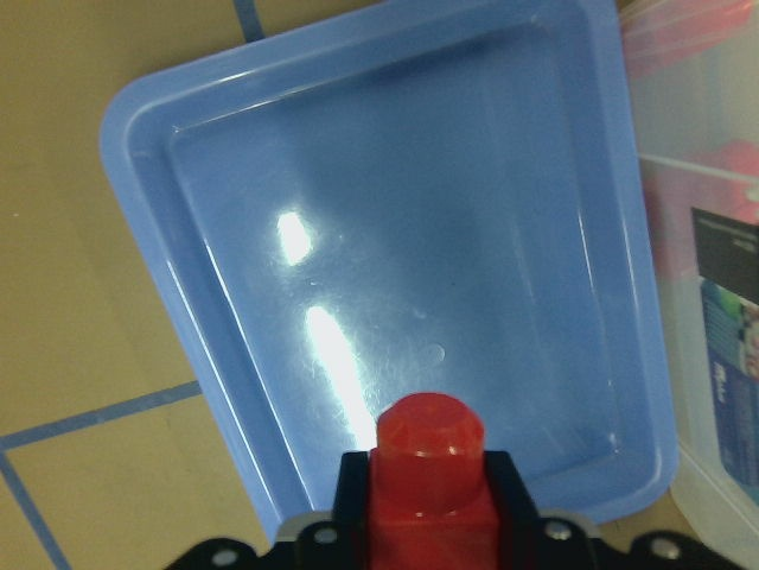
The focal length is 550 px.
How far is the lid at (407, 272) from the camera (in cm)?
30.0
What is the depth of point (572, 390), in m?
0.357
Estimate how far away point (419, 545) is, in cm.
12.7
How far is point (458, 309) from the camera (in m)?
0.336
